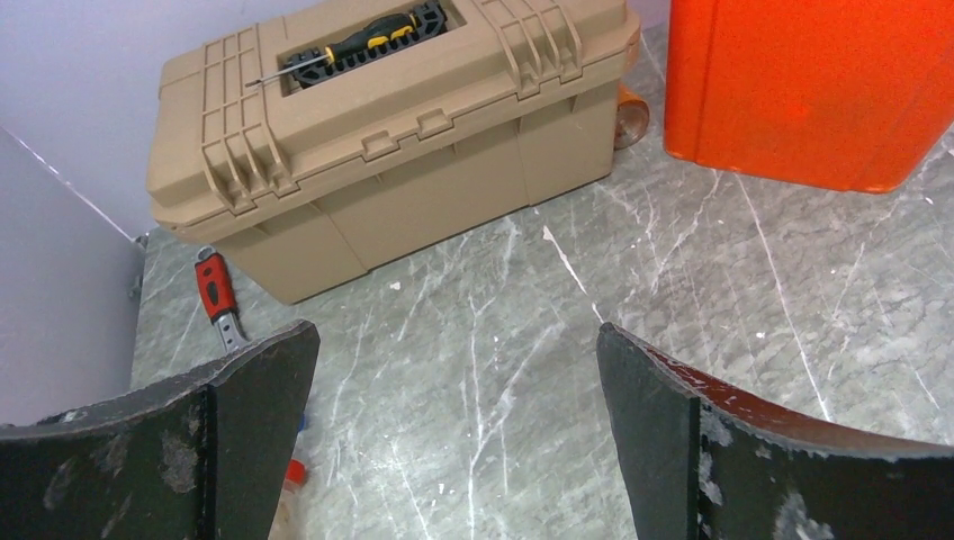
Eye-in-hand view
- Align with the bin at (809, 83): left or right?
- right
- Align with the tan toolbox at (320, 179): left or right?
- left
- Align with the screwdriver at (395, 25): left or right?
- left
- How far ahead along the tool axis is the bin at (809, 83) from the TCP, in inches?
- 12.3in
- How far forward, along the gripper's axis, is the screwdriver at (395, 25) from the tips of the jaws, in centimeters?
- 36.3cm
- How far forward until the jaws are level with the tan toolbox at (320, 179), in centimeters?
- 23.4cm
